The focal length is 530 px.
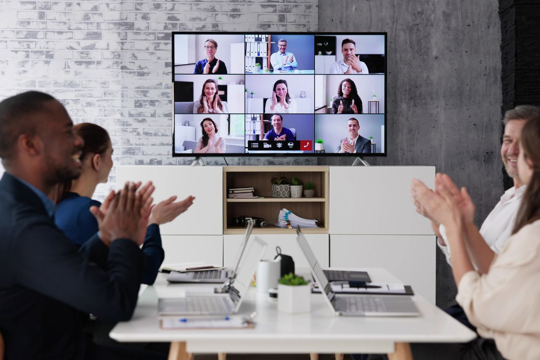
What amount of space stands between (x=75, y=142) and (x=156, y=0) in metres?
3.14

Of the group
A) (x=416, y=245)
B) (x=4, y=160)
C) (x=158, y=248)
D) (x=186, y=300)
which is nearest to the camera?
(x=4, y=160)

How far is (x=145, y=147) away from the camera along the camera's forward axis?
4359 mm

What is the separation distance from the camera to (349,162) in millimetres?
4387

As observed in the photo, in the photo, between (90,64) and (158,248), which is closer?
(158,248)

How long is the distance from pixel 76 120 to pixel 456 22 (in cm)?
321

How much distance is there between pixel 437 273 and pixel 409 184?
997mm

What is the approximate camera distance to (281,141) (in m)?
3.96

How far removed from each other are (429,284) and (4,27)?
12.8 feet

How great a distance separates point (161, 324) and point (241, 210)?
2.79 m

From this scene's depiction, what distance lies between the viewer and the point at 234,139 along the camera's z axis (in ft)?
13.0

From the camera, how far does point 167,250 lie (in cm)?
381

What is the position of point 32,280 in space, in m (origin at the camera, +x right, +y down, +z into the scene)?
(-0.60, 0.25, 1.34)

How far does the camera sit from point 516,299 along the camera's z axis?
4.50ft

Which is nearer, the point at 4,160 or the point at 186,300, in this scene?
the point at 4,160

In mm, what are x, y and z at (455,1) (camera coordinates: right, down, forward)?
(1508, -1453, 4344)

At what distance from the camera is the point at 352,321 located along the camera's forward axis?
150cm

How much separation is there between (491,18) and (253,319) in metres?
3.74

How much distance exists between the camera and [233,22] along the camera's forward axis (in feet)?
14.2

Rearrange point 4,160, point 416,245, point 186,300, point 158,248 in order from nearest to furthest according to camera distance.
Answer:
point 4,160 → point 186,300 → point 158,248 → point 416,245

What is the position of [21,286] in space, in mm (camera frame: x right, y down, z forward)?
(-645, 278, 1389)

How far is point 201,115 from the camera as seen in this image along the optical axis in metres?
3.94

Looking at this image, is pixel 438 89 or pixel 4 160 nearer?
pixel 4 160
